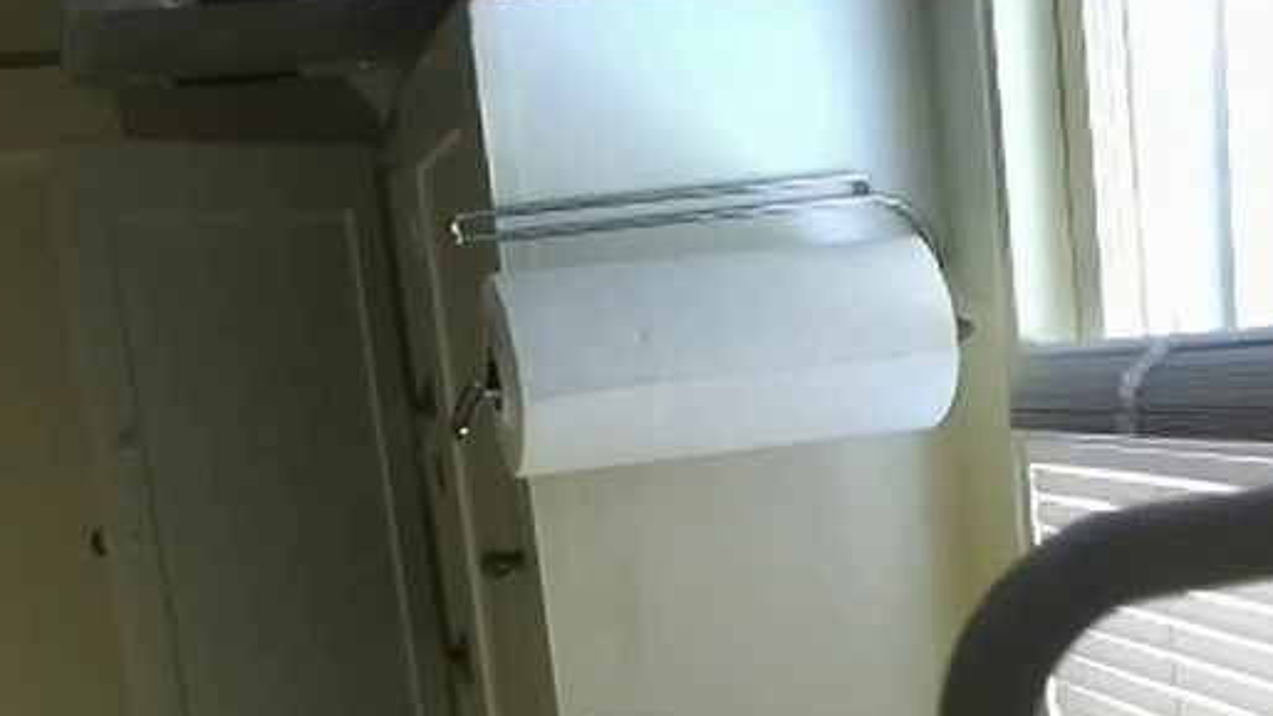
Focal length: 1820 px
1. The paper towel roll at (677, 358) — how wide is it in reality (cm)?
approximately 12.8 centimeters
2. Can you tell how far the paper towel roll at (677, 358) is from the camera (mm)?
approximately 1147 millimeters
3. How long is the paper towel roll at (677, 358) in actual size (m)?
approximately 0.301 meters
